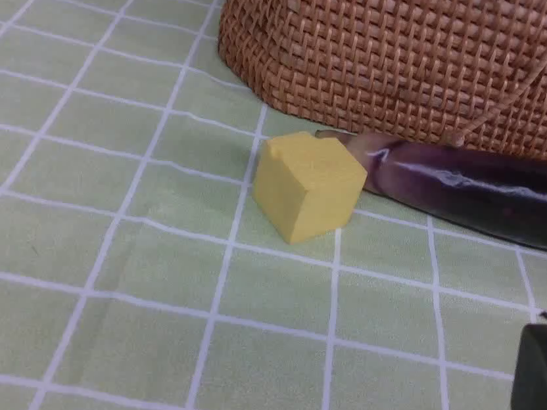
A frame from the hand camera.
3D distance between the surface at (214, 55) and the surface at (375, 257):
16 cm.
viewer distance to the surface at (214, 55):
36 cm.
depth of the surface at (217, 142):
31 cm.
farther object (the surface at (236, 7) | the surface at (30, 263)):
The surface at (236, 7).
